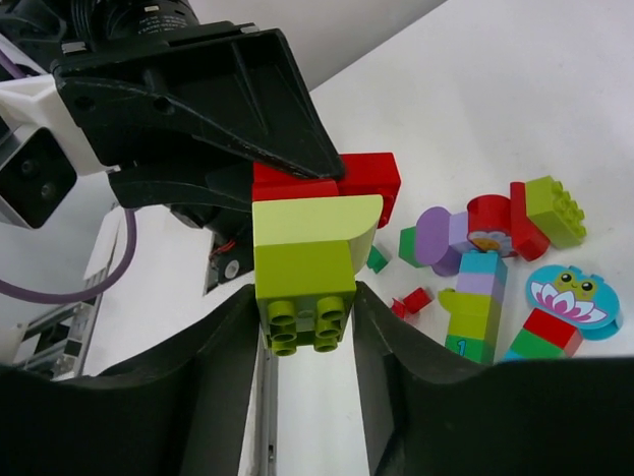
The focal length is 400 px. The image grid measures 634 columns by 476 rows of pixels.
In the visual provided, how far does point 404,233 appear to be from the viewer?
416 mm

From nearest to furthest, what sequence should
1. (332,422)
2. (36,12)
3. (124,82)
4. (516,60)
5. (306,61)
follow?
(124,82) → (36,12) → (332,422) → (516,60) → (306,61)

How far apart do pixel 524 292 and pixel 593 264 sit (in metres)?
0.057

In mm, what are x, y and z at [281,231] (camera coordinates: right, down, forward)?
(-12, -2, 138)

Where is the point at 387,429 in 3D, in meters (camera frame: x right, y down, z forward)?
(0.012, 0.032, 0.067)

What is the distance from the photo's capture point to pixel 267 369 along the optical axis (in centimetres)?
49.0

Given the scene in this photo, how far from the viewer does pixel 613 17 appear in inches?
16.36

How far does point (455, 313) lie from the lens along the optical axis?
344 millimetres

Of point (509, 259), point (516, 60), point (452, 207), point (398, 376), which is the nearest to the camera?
point (398, 376)

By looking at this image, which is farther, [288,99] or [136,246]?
[136,246]

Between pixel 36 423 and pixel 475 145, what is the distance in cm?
47.8

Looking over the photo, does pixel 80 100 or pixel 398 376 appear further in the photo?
pixel 80 100

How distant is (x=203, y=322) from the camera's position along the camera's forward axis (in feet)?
0.336

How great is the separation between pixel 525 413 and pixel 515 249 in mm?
325

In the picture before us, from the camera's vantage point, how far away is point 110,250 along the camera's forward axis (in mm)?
952

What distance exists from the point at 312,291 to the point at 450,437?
8.1 cm

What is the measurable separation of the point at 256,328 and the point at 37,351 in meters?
1.023

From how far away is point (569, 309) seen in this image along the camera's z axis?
0.291 m

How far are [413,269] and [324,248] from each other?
0.311 metres

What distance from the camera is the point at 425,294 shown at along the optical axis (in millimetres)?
398

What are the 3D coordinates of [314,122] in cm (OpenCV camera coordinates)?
(-0.1, -5.1, 17.7)

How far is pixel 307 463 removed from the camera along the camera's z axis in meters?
0.399

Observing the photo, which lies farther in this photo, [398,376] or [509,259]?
[509,259]
